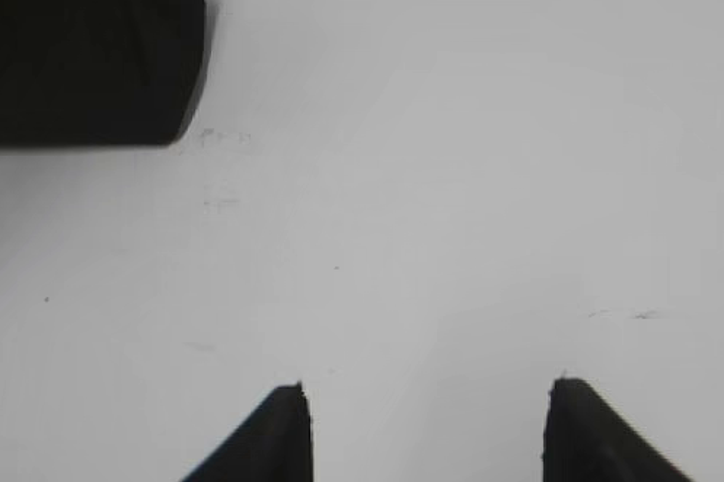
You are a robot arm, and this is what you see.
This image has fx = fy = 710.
left-right and up-down from the gripper's centerline to the black bag at pixel (x=80, y=57): Left: 0.185 m, up: 0.027 m
end effector to the black bag at pixel (x=80, y=57) axial: 0.315 m
